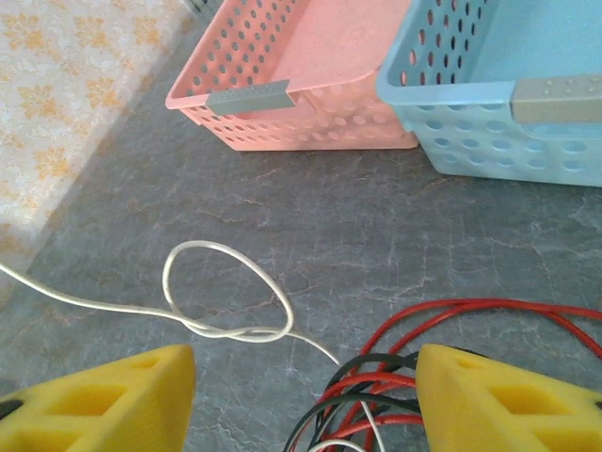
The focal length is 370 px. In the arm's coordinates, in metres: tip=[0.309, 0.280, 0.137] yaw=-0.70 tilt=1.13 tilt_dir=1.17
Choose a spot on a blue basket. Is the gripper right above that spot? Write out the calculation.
Blue basket: pixel (490, 70)
Where the gripper would land: (436, 411)
Offset right in the image ≈ 0.080 m
Offset up in the image ≈ 0.202 m
Image right, in the arm's axes = (cos(yaw), sin(yaw)) = (cos(-0.70), sin(-0.70)) = (0.765, -0.644)
Image up, in the arm's axes = (-sin(yaw), cos(yaw)) = (0.644, 0.765)
Move = offset right × image right + offset up × image up = 0.080 × (0.765, -0.644) + 0.202 × (0.644, 0.765) = (0.191, 0.103) m
Goal = tip + move = (0.309, 0.280) + (0.191, 0.103) = (0.500, 0.383) m
Distance to move = √(0.191² + 0.103²) = 0.217 m
Lined up (within 0.02 m)? 0.217 ≥ 0.02, so no
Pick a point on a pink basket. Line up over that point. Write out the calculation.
Pink basket: pixel (268, 105)
Where the gripper would land: (436, 411)
Offset right in the image ≈ -0.053 m
Offset up in the image ≈ 0.176 m
Image right, in the arm's axes = (cos(yaw), sin(yaw)) = (cos(-0.70), sin(-0.70)) = (0.765, -0.644)
Image up, in the arm's axes = (-sin(yaw), cos(yaw)) = (0.644, 0.765)
Move = offset right × image right + offset up × image up = -0.053 × (0.765, -0.644) + 0.176 × (0.644, 0.765) = (0.073, 0.169) m
Goal = tip + move = (0.309, 0.280) + (0.073, 0.169) = (0.382, 0.449) m
Distance to move = √(0.073² + 0.169²) = 0.184 m
Lined up already (within 0.02 m)? 0.184 ≥ 0.02, so no
